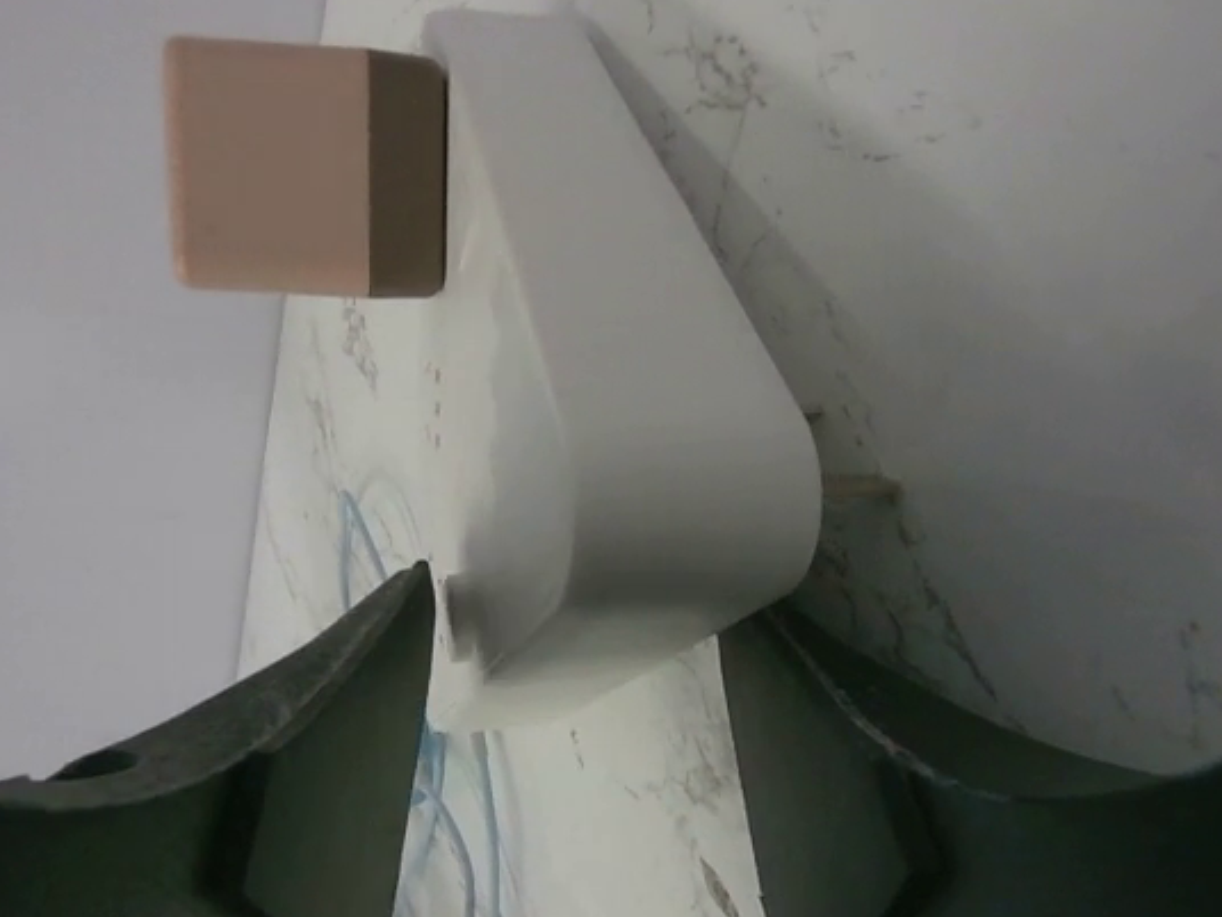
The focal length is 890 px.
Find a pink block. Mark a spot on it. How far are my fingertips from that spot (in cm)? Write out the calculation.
Where the fingertips would meet: pixel (577, 588), depth ≈ 14.9 cm
Pink block: pixel (297, 163), depth ≈ 14.3 cm
Forward = object depth − fingertip depth = 14.3 − 14.9 = -0.6 cm
Right of the fingertips ≈ -4.5 cm
Down from the fingertips ≈ -6.9 cm
Distance = √(forward² + right² + down²) = √((-0.6)² + (-4.5)² + (-6.9)²) = 8.3 cm
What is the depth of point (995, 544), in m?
0.109
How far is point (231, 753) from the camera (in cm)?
7.5
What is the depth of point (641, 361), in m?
0.107
